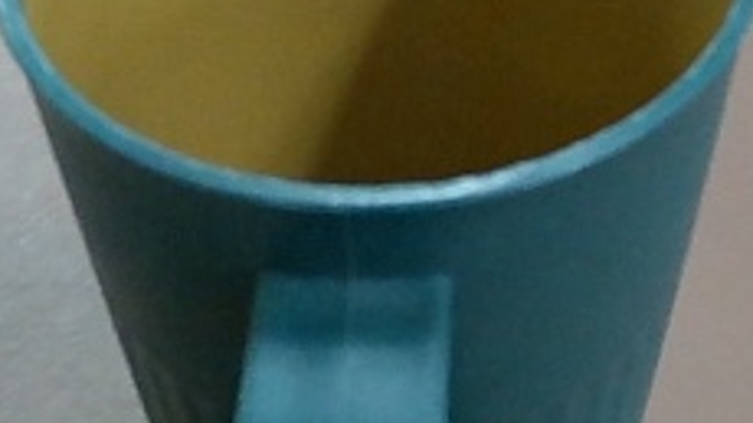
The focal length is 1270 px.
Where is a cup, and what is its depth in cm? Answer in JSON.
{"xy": [378, 4], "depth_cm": 18.2}
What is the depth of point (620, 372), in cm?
14.6
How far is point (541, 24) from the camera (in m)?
0.179
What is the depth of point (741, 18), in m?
0.127
